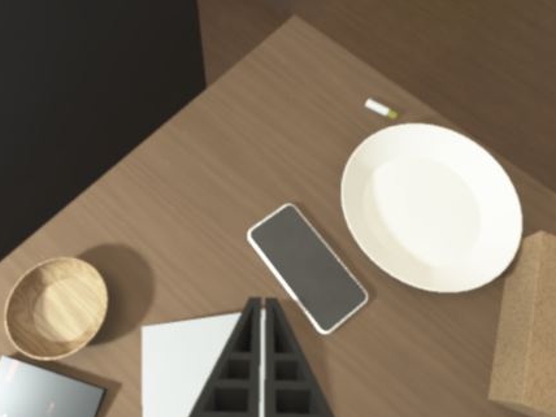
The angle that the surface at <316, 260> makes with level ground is 0 degrees.
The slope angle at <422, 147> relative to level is 37 degrees.
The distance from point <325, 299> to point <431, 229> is 16.2 cm.
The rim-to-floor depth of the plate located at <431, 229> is 2.5 cm.
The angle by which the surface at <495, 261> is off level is 40 degrees.
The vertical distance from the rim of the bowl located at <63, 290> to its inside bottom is 2.5 cm.
